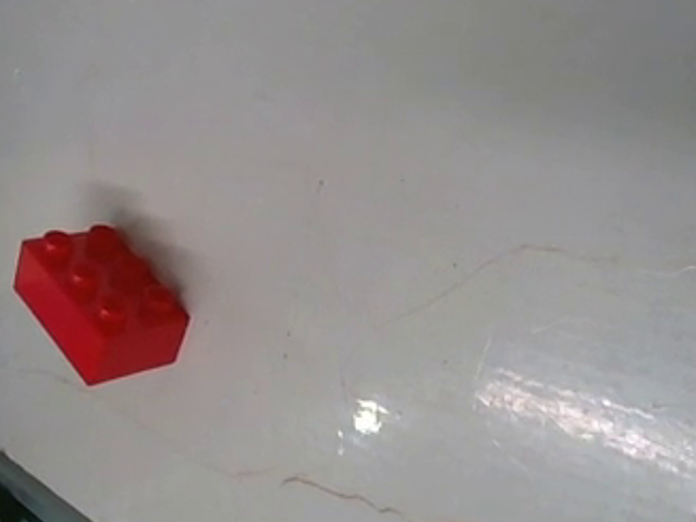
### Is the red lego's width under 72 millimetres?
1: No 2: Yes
2

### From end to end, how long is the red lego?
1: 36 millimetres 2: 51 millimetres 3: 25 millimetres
2

